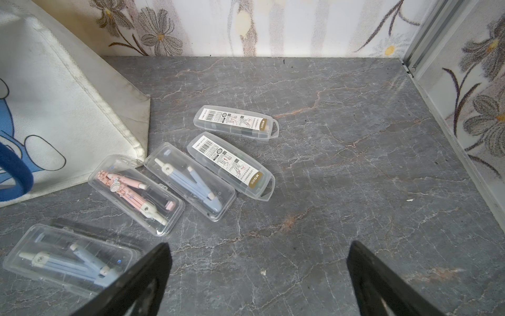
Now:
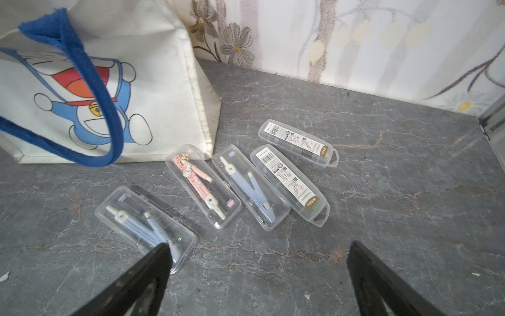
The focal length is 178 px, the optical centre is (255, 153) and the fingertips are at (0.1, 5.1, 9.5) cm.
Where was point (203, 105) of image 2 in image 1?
[109, 106]
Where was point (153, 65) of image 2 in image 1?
[25, 71]
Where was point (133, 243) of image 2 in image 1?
[58, 284]
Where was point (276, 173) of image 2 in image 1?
[215, 160]
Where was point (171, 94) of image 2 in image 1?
[63, 102]
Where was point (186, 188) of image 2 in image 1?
[118, 204]
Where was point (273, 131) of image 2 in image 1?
[209, 116]
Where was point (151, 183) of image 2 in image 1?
[77, 210]
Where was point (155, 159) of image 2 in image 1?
[78, 181]
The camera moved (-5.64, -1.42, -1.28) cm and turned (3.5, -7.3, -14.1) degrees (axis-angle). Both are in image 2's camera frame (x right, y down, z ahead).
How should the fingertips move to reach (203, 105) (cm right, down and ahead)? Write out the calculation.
In image 1: (109, 106)
Lens distortion: small
With the camera's turn undone = (109, 106) rotated by (-3.5, 7.3, 14.1) degrees = (158, 93)
Shift in x = 158 - 203 = -45 px
Pixels from centre = 158 - 255 = -97 px
Depth = (focal length * move right - pixels from centre * move ahead) / shift = (178 * (-5.64) - (-97) * (-1.28)) / (-45) = (-1003.92 - 124.16) / (-45) = -1128.08 / (-45) = 25.1 cm
Right of the camera: about -7.5 cm
Down from the camera: about -6.2 cm
Offset = (right, down, depth) - fingertips = (-7.5, -6.2, 25.1) - (0.1, 5.1, 9.5) = (-7.6, -11.3, 15.6) cm
Between the fingers? no
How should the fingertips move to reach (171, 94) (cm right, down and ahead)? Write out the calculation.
In image 1: (63, 102)
Lens distortion: small
With the camera's turn undone = (63, 102) rotated by (-3.5, 7.3, 14.1) degrees = (123, 82)
Shift in x = 123 - 171 = -48 px
Pixels from centre = 123 - 255 = -132 px
Depth = (focal length * move right - pixels from centre * move ahead) / shift = (178 * (-5.64) - (-132) * (-1.28)) / (-48) = (-1003.92 - 168.96) / (-48) = -1172.88 / (-48) = 24.4 cm
Right of the camera: about -11.6 cm
Down from the camera: about -7.5 cm
Offset = (right, down, depth) - fingertips = (-11.6, -7.5, 24.4) - (0.1, 5.1, 9.5) = (-11.7, -12.6, 14.9) cm
Between the fingers? no
